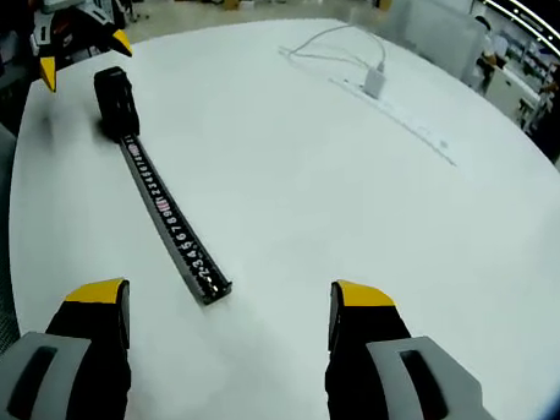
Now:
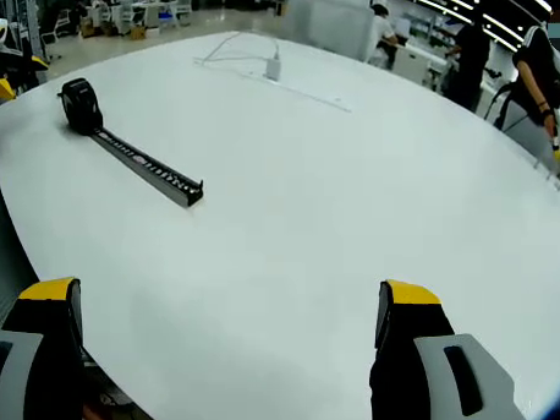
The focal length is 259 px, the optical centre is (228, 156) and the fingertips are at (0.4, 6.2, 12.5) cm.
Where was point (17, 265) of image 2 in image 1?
[6, 306]
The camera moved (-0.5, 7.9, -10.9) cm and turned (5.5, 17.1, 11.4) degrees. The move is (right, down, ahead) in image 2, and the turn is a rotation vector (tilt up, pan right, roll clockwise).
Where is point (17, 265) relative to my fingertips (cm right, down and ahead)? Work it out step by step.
Same point in image 1: (6, 306)
Lens distortion: too large to triangulate
Depth by eye ~ 19.1 cm
Right of the camera ~ -22.5 cm
Down from the camera ~ 11.6 cm
From the fingertips = (right, down, depth) - fingertips = (-22.5, 11.6, 19.1) - (0.4, 6.2, 12.5) = (-22.9, 5.4, 6.6) cm
Is that point where the fingertips would close? no
